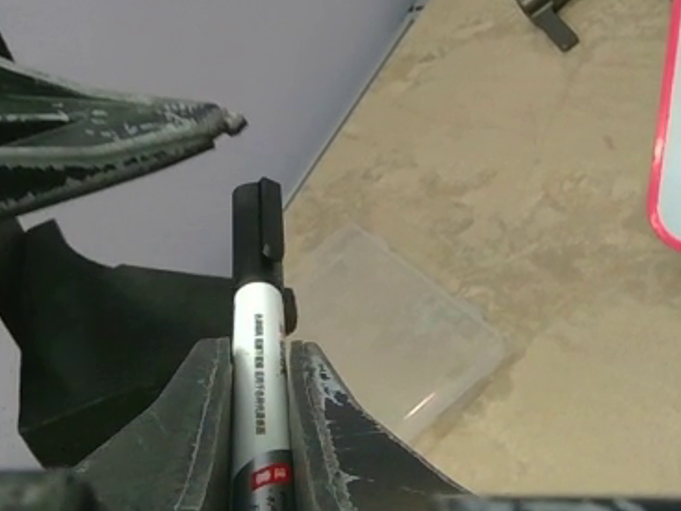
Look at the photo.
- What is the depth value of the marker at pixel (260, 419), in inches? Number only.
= 4.8
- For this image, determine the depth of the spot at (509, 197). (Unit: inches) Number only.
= 22.6
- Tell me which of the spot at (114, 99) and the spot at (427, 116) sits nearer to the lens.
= spot at (114, 99)
